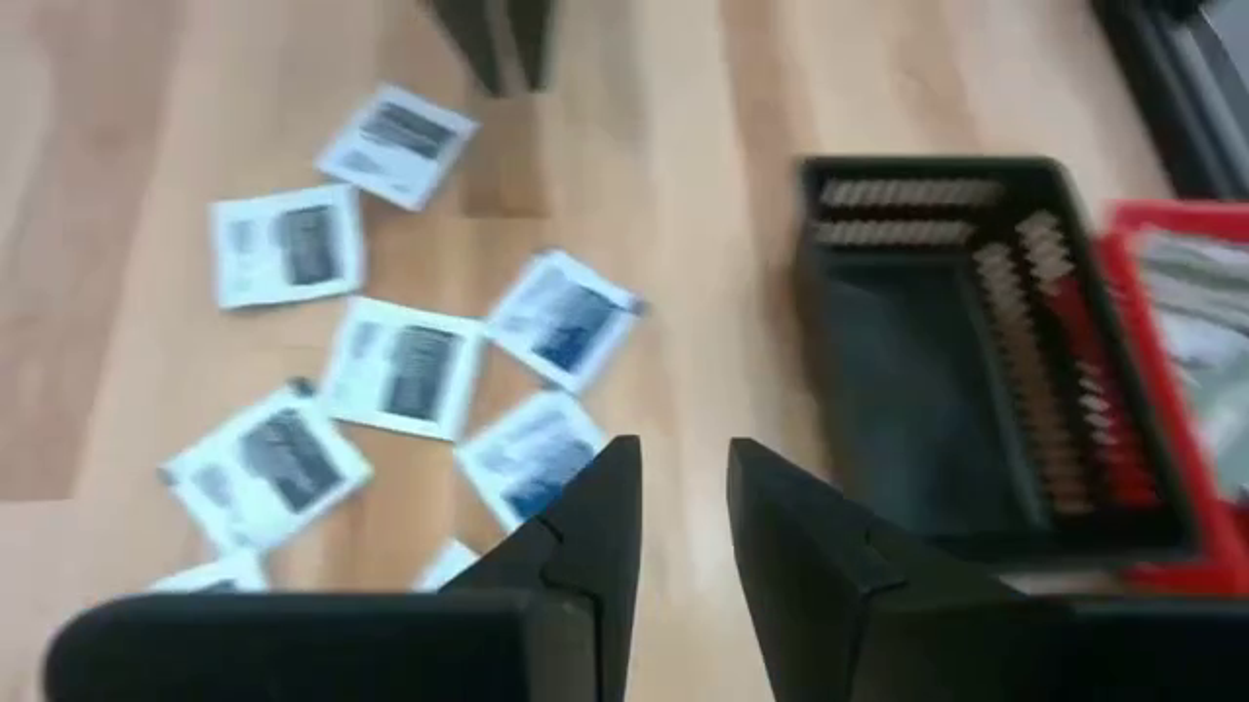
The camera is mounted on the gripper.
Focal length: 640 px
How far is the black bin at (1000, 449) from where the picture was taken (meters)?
0.261 meters
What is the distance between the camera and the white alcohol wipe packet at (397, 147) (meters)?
0.286 meters
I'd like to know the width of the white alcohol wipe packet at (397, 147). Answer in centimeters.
5.2 centimeters
